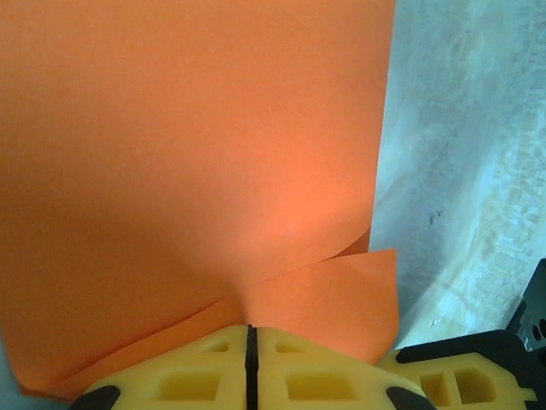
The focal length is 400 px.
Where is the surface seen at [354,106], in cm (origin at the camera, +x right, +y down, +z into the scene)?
(2.2, -2.7, 10.8)

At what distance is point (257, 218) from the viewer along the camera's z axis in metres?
0.09

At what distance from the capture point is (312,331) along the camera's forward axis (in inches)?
4.44

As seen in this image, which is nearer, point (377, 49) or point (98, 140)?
point (98, 140)

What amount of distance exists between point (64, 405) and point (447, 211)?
0.17 m

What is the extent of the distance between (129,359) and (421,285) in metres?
0.15

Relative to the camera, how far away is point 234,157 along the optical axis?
7.9 centimetres

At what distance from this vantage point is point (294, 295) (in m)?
0.10

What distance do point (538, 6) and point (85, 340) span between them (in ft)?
0.88

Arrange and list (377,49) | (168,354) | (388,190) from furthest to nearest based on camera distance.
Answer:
(388,190), (377,49), (168,354)

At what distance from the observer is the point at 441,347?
0.14 metres

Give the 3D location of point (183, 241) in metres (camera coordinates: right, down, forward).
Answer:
(-0.017, 0.007, 0.074)

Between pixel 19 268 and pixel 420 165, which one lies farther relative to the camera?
pixel 420 165

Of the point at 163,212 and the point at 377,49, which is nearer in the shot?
the point at 163,212

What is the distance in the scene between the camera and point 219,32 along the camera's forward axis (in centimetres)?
7.0

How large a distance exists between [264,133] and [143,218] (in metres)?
0.03

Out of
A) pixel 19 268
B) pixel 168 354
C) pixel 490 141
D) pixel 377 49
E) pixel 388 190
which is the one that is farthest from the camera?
pixel 490 141

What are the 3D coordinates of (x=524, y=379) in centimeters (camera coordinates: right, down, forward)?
(7.4, 5.1, 12.0)

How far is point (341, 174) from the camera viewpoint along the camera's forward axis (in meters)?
0.11

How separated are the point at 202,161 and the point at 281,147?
0.02 meters

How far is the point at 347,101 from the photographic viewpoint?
0.10m

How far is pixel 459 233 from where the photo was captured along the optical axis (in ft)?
0.69
